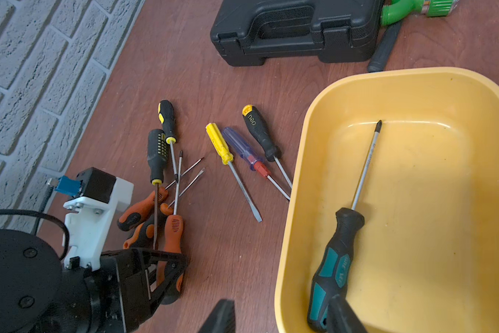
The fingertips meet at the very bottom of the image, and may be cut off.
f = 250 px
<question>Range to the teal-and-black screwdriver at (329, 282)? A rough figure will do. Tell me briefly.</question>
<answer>Its depth is about 222 millimeters.</answer>
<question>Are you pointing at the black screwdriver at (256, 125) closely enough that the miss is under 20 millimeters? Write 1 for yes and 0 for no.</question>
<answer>0</answer>
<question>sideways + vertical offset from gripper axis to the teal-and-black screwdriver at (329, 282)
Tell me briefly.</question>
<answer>Shift 40 millimeters to the right and 93 millimeters down.</answer>
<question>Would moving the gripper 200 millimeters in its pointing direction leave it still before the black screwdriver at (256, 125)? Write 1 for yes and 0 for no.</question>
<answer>1</answer>
